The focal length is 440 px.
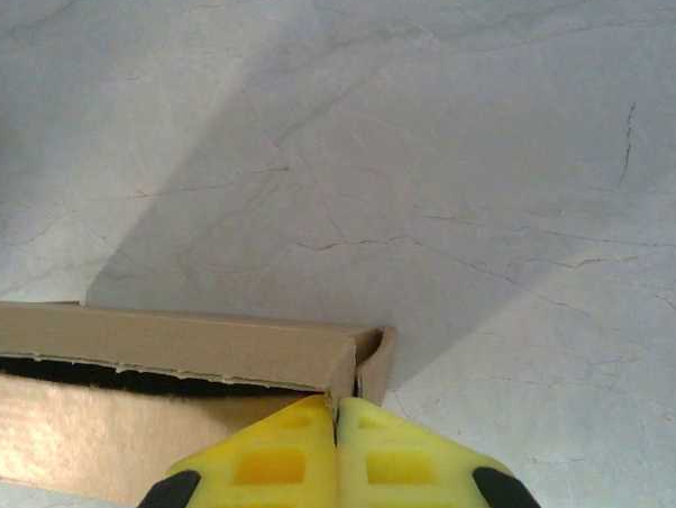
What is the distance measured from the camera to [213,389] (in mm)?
100

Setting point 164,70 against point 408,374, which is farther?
point 164,70

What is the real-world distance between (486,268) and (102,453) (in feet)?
0.647

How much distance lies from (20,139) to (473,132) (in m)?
0.303

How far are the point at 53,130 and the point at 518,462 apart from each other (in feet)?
1.167

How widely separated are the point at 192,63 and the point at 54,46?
4.29 inches

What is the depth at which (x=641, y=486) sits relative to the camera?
0.724 feet

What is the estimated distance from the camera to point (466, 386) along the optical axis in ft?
0.782

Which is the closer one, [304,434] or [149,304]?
[304,434]

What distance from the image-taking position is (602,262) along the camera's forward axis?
0.232 metres

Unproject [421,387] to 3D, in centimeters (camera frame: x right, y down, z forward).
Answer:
(4.6, 7.3, 24.2)

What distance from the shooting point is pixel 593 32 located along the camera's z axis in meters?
0.242

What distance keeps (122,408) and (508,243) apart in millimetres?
202

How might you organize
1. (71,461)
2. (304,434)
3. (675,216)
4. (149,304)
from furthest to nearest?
(149,304), (675,216), (71,461), (304,434)

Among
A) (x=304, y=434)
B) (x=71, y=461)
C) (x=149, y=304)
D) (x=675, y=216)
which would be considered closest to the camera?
(x=304, y=434)

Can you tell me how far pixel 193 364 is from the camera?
0.089 metres

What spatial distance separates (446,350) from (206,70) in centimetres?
22.6

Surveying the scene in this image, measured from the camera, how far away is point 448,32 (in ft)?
0.837

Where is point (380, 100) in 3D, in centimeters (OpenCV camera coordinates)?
(2.5, -9.0, 25.9)

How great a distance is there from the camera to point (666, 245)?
0.227 m

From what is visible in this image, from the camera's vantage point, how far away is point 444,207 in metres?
0.248

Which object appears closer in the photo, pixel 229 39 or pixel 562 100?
pixel 562 100

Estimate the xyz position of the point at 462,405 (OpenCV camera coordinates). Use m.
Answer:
(0.067, 0.081, 0.238)
